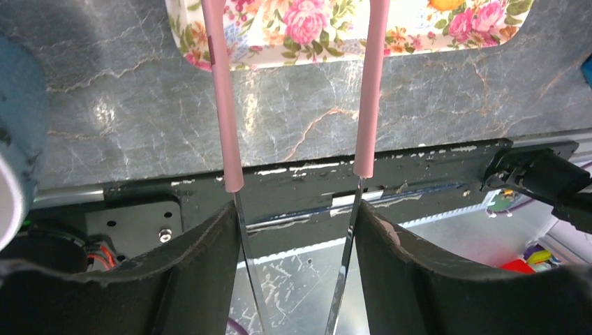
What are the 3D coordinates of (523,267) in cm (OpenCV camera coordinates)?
(56.9, 25.3, 76.2)

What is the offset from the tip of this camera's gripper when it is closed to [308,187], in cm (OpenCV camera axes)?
(1.0, 0.0, 15.6)

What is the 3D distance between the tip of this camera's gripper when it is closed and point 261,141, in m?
0.11

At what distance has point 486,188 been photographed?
17.52 inches

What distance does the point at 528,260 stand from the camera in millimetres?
765

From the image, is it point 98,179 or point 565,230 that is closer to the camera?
point 98,179

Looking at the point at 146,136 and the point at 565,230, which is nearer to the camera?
the point at 146,136

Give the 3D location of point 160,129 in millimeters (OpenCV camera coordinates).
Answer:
(-99, -28, 212)

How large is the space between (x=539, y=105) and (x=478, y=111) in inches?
4.58

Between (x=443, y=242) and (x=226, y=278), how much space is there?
0.49m

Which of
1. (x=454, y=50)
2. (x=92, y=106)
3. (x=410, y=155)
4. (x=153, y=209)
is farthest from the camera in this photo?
(x=410, y=155)

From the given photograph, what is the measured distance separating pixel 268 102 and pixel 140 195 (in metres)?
0.12

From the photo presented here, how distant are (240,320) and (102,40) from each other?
13.80 inches

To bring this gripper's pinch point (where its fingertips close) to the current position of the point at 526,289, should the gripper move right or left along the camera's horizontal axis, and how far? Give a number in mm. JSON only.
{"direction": "right", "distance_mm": 32}

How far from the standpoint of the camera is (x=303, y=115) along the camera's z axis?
0.25 meters

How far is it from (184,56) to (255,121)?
77 mm

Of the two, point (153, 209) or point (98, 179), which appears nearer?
point (98, 179)

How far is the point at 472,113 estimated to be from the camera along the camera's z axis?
0.34 metres

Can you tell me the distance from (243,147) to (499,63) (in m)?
0.28

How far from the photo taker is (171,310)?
67 mm

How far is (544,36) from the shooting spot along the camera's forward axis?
31.5 cm

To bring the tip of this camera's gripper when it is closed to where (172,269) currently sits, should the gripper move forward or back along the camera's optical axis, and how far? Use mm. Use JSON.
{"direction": "back", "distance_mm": 78}

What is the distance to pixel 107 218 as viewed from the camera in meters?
0.23

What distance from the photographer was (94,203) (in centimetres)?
22.4

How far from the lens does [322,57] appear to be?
0.21m

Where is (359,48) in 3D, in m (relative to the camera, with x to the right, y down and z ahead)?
(0.044, -0.090, 0.225)

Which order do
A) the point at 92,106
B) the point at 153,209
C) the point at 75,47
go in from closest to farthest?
1. the point at 75,47
2. the point at 92,106
3. the point at 153,209
